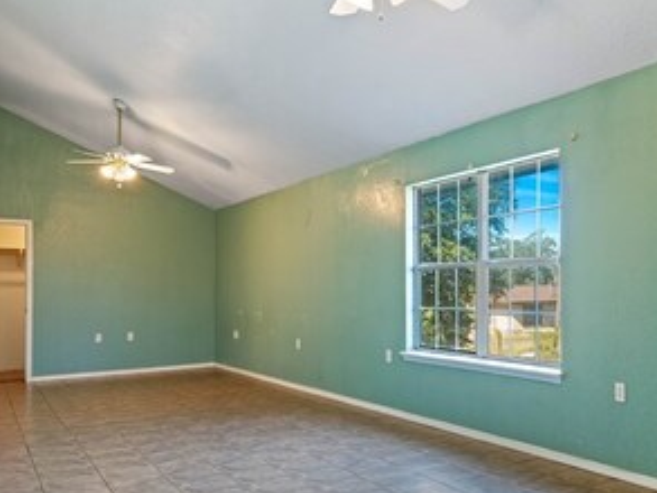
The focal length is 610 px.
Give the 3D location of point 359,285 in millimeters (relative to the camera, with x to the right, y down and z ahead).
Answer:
(344, 401, 5983)

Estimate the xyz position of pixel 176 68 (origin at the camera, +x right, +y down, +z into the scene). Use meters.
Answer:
(-1.12, -1.36, 5.48)

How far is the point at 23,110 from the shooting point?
8384 mm

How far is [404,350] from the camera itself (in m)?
5.26

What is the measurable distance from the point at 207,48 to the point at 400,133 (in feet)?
5.02

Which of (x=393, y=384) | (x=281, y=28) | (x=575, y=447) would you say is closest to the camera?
(x=575, y=447)

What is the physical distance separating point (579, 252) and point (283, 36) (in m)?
2.42

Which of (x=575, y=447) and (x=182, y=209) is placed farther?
(x=182, y=209)

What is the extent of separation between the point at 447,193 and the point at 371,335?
62.1 inches

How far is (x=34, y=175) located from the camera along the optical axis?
342 inches

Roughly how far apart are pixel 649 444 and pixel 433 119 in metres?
2.87

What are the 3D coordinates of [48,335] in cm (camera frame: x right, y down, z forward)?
(-338, 120, 853)

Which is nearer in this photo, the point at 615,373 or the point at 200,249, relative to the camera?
the point at 615,373

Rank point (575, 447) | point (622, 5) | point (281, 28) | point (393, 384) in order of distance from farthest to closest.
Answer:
1. point (393, 384)
2. point (281, 28)
3. point (575, 447)
4. point (622, 5)

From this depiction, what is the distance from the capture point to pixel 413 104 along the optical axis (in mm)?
4675

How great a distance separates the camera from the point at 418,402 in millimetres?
5051

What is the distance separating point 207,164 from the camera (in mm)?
7760

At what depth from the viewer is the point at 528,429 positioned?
3.91 m

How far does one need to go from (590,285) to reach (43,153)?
24.1 ft

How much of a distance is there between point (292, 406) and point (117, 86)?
11.0 ft

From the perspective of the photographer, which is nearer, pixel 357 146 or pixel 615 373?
pixel 615 373

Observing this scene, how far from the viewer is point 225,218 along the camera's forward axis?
9.30 m

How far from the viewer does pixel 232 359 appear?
8.93 m
